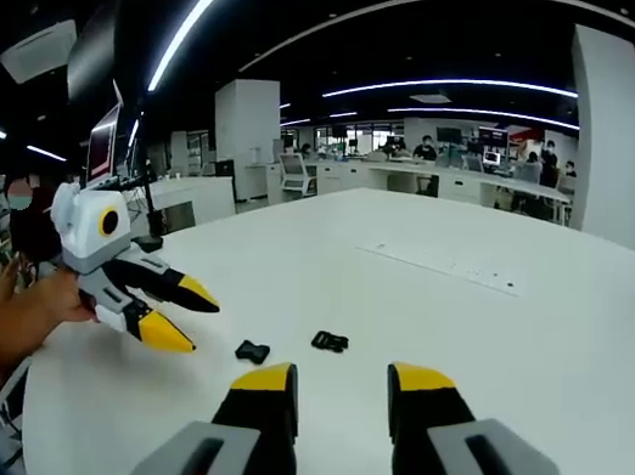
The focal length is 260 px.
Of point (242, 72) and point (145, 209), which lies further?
point (242, 72)

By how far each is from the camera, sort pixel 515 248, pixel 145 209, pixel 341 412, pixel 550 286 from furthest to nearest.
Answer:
pixel 145 209 → pixel 515 248 → pixel 550 286 → pixel 341 412

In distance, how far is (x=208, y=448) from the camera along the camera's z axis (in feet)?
0.156

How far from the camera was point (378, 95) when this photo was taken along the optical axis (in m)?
4.627

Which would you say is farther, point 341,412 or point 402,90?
point 402,90

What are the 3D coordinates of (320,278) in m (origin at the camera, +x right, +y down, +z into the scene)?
(0.004, 0.056, 0.350)

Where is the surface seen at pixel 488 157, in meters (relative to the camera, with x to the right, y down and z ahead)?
(2.578, -1.309, 3.202)

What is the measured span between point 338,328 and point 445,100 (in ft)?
17.386

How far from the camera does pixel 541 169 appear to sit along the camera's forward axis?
91.73 inches

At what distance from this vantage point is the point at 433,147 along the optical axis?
439.3cm

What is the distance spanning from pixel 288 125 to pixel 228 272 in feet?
18.671

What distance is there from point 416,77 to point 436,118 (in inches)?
48.99

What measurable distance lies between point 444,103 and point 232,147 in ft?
13.793

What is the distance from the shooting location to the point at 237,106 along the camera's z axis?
4.175 metres

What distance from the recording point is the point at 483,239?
1.490 ft

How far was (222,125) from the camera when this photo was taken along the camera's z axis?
182.89 inches

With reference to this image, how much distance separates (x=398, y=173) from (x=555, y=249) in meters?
2.576

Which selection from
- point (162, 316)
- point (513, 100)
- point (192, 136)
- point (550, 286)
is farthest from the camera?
point (192, 136)

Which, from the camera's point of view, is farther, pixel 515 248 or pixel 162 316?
pixel 515 248

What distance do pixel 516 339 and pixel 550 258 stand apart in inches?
12.14

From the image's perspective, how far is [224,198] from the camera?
212.9cm

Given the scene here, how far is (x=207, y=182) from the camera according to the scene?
2041mm

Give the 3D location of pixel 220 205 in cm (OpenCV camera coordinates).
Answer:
(-84.0, -28.2, 212.0)
